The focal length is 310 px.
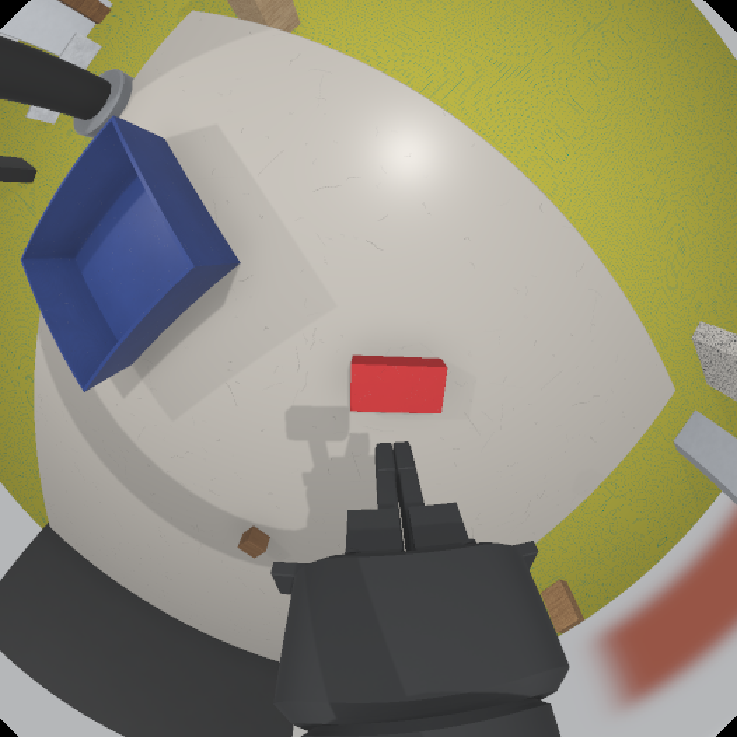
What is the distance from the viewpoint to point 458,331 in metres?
0.28

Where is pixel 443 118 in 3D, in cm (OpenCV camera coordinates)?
(6.7, -22.3, 21.1)

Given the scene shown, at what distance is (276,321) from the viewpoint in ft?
0.91

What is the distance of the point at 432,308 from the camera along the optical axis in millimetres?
271

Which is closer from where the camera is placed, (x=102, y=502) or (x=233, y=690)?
(x=102, y=502)

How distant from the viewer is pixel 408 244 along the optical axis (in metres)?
0.25

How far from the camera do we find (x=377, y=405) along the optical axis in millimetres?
274

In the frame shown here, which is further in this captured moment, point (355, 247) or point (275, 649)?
point (275, 649)

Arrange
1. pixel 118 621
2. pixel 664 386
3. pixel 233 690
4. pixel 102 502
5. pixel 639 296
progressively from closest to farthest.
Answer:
pixel 664 386 < pixel 102 502 < pixel 118 621 < pixel 233 690 < pixel 639 296

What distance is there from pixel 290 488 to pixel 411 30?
168.3cm

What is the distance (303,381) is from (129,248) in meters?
0.24

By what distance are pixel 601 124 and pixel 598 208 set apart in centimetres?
47.1

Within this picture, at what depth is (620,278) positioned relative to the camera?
1.13 m

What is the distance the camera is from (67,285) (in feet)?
0.74

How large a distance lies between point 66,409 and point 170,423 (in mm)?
223

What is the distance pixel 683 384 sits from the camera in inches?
51.64

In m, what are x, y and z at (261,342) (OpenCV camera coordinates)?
(-0.101, -0.025, 0.282)
